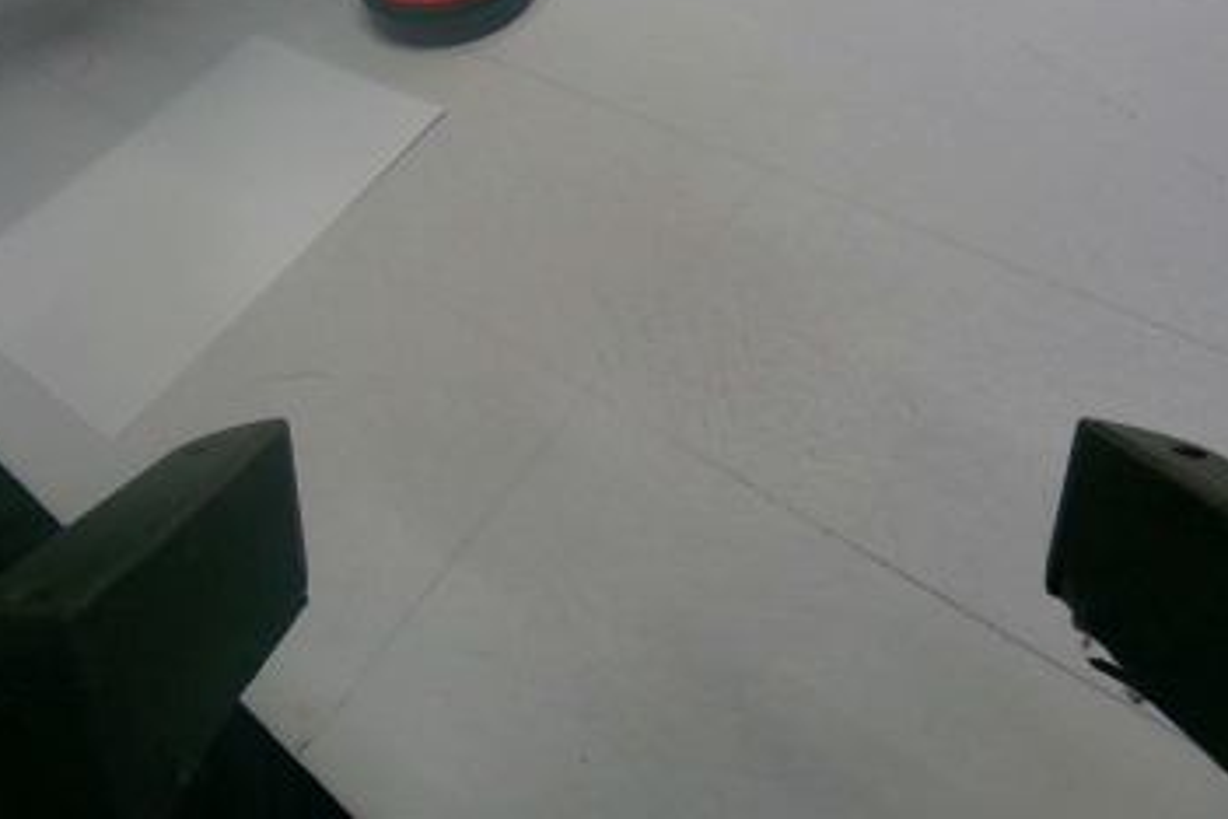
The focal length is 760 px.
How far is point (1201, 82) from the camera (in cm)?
22.5
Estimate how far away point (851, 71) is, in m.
0.25
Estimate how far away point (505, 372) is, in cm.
20.6
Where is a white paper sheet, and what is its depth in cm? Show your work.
Position in the image: (124, 274)
Edge pixels: (24, 365), (324, 66)
Size in the image = sqrt((324 - 24)^2 + (365 - 66)^2) = 424 px
Real size: about 14.4 cm
Depth = focal length * real size / size in the image = 760 * 14.4 / 424 = 25.8 cm
